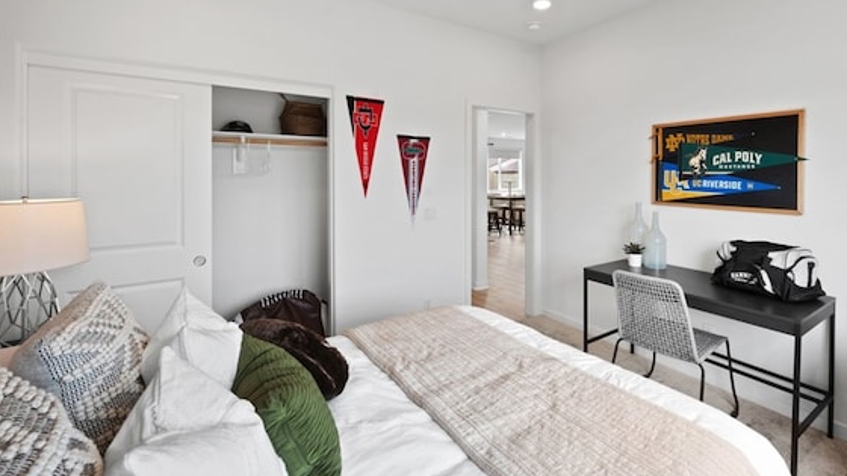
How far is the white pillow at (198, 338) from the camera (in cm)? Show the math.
Endpoints: (143, 352), (240, 352)
Physical size ≈ 27.2 cm
Size in pixels = 240 − 143 = 97 px
Focal length ≈ 410 px
Distance = focal length × physical size / size in pixels = 410 × 27.2 / 97 = 115.0 cm
